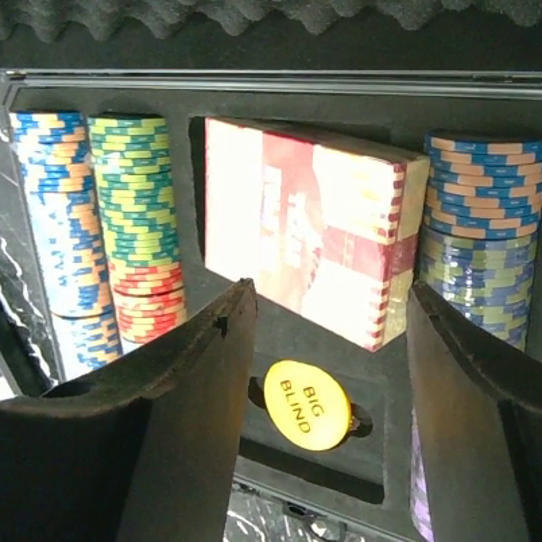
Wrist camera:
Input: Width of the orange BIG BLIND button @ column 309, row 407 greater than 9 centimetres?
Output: No
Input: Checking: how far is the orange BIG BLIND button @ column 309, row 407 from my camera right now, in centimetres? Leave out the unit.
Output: 25.8
